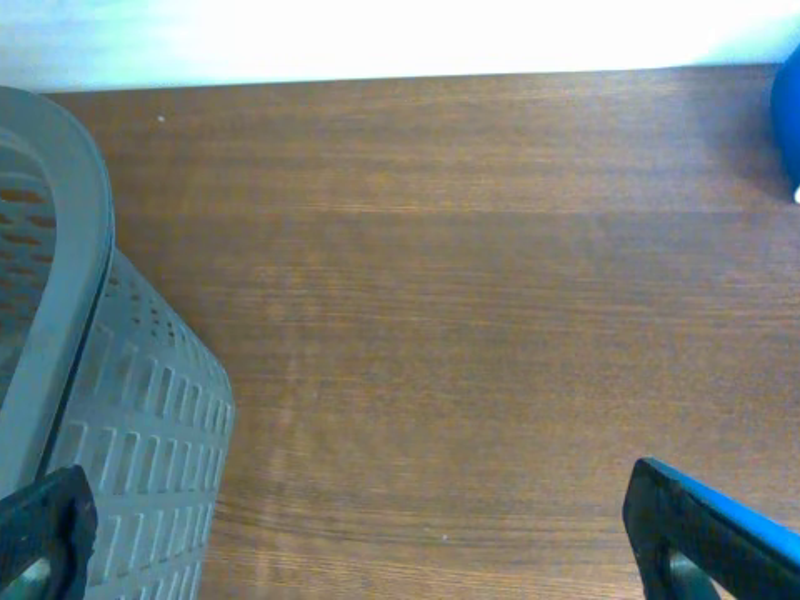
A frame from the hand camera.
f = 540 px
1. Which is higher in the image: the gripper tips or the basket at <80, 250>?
The basket at <80, 250>.
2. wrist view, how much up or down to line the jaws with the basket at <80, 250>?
Up: 9 mm.
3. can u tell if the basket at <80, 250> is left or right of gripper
Left.
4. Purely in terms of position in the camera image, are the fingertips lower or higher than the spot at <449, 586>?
Higher.
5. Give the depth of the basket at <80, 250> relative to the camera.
Approximately 179 mm.
